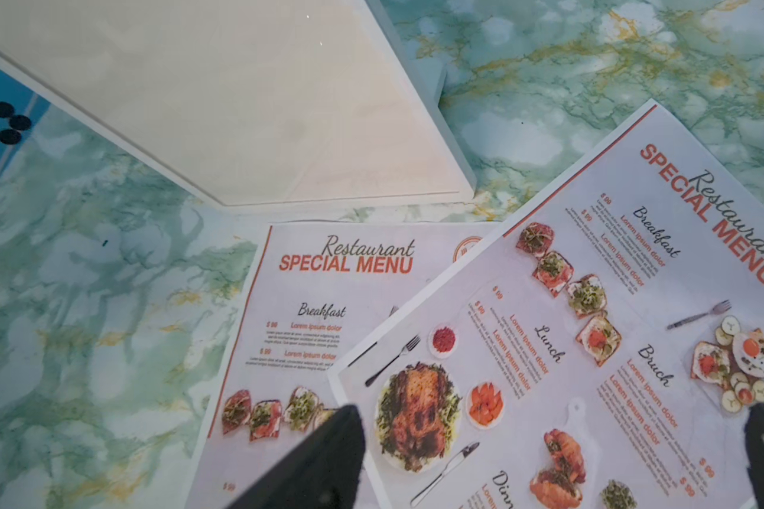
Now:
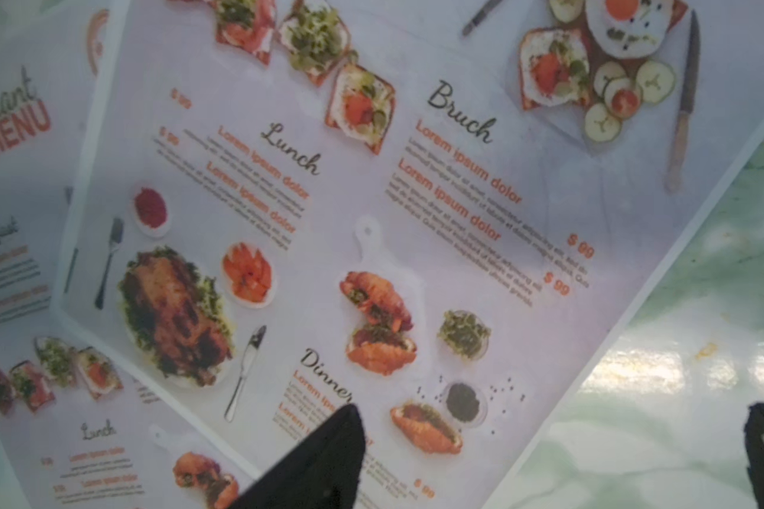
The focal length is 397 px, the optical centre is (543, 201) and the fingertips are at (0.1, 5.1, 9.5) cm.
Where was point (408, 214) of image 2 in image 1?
[606, 407]
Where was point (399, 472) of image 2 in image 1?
out of view
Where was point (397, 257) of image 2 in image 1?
[590, 431]
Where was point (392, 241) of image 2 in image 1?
[590, 420]
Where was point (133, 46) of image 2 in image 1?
[485, 258]
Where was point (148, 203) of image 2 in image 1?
[443, 336]
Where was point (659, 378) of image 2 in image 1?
out of view
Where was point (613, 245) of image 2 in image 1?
[726, 474]
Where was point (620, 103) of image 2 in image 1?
[742, 395]
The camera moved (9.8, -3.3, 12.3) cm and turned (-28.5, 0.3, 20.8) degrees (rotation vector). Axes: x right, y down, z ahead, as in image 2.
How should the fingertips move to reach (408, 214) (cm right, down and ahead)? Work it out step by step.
Same point in image 1: (606, 407)
Lens distortion: small
Without the rotation = (606, 407) rotated by (28.5, -0.3, -20.8) degrees = (626, 167)
Parallax in x = 626 - 408 = 218 px
Pixels from centre = 626 - 543 = 83 px
Depth = (focal length × move right - pixels from centre × move ahead) / parallax = (397 × 9.8 - 83 × 12.3) / 218 = (3890.6 - 1020.9) / 218 = 2869.7 / 218 = 13.2 cm
Right of the camera = (x - centre x) × depth / focal length = (408 - 543) × 13.2 / 397 = -4.5 cm
Down from the camera = (y - centre y) × depth / focal length = (214 - 201) × 13.2 / 397 = 0.4 cm
Offset = (right, down, depth) - fingertips = (-4.5, 0.4, 13.2) - (0.1, 5.1, 9.5) = (-4.6, -4.7, 3.7) cm
If I closed now, would that point be between the fingertips? no
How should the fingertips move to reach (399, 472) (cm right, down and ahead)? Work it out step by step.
Same point in image 1: out of view, so can't triangulate
Depth by eye ≈ 15.5 cm
Right of the camera ≈ -5.7 cm
Down from the camera ≈ 9.9 cm
Offset = (right, down, depth) - fingertips = (-5.7, 9.9, 15.5) - (0.1, 5.1, 9.5) = (-5.8, 4.8, 6.0) cm
If I closed now, would that point be between the fingertips? no
